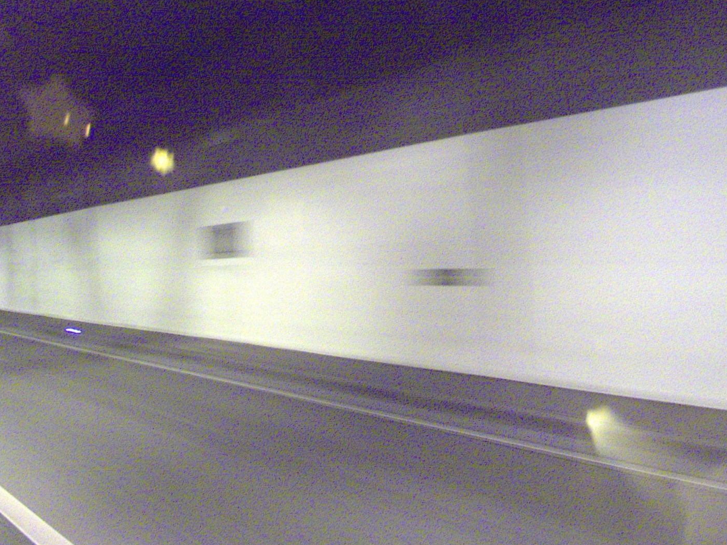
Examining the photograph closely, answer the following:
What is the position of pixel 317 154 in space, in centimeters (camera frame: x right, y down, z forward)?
(-68, -166, 739)

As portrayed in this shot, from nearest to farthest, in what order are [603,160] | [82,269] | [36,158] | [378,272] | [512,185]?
[603,160], [512,185], [378,272], [82,269], [36,158]

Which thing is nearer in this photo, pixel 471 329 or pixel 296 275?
pixel 471 329

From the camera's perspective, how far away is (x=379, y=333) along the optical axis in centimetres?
685

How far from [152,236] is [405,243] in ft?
19.5

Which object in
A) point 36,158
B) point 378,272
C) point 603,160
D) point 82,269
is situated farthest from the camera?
point 36,158

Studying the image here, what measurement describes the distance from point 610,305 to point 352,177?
348cm

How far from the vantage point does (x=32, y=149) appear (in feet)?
45.8

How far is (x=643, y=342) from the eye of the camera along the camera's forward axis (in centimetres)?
506

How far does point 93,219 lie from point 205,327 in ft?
15.9

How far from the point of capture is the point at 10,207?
15276mm

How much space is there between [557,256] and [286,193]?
4.03 m

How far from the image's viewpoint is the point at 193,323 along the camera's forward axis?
9.34 m

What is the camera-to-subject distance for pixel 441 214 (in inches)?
245

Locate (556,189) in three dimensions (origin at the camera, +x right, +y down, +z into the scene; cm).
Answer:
(196, -83, 545)

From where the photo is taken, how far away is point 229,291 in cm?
867

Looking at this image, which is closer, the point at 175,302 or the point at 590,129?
the point at 590,129

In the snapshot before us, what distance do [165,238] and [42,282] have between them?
6571 mm

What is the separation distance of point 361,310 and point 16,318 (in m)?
12.4

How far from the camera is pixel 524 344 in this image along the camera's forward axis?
5670 mm

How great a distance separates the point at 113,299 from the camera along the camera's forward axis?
11.2 meters

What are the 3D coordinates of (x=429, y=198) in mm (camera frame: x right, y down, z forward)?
(788, -873, 6319)

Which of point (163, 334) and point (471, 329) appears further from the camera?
point (163, 334)
